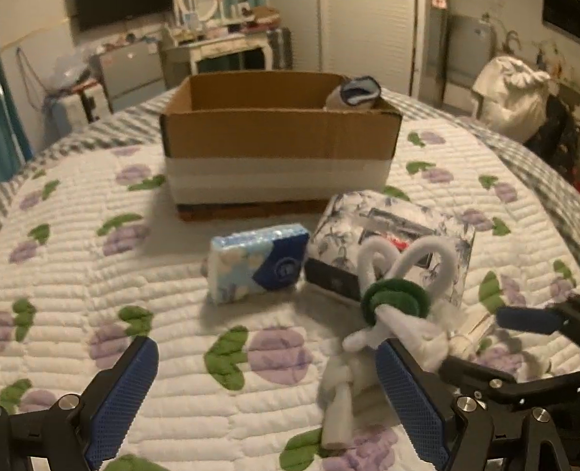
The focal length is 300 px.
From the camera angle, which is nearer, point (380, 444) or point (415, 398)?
point (415, 398)

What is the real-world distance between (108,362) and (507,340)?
0.311 m

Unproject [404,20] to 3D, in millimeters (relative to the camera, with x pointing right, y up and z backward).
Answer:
(866, 1581, -1658)

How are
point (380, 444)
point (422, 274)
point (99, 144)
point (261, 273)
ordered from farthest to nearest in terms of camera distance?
1. point (99, 144)
2. point (261, 273)
3. point (422, 274)
4. point (380, 444)

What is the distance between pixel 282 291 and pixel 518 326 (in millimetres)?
191

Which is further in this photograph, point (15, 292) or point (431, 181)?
point (431, 181)

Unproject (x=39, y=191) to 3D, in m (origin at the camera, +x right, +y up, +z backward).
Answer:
(-0.346, 0.071, -0.308)

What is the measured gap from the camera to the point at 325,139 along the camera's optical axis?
247 mm

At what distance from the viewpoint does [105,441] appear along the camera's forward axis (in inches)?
2.24

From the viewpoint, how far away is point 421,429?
7.0 cm

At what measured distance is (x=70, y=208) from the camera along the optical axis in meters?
0.287

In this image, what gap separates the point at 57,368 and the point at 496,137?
0.720 m

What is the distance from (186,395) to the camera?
6.40 inches

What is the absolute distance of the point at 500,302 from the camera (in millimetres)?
205

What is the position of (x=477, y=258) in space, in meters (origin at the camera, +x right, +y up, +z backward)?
(0.179, -0.018, -0.244)

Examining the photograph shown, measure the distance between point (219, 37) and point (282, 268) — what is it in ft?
7.288

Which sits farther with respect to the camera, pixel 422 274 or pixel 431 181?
pixel 431 181

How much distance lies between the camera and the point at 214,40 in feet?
5.693

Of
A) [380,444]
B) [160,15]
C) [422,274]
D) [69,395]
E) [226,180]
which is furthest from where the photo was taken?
[160,15]

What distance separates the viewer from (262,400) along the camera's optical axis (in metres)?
0.165

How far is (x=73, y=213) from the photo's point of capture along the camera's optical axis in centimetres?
28.2

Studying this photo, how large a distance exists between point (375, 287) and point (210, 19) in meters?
2.588

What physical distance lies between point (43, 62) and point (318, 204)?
6.823ft
